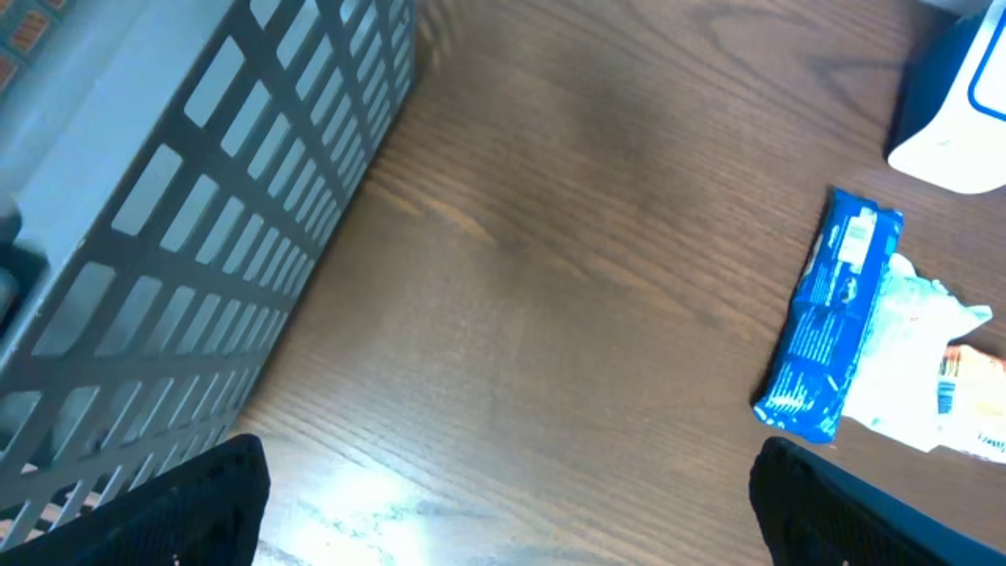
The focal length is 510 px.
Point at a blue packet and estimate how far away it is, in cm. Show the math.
Position in the image: (797, 407)
Opposite edges: (790, 430), (871, 202)
Span in the image = √((871 - 790)² + (430 - 202)²) = 242 px
Actual span ≈ 18.5 cm
Distance = focal length · actual span / span in the image = 510 · 18.5 / 242 = 39.0 cm
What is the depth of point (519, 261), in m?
0.38
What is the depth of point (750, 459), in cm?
37.6
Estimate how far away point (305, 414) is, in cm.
35.0
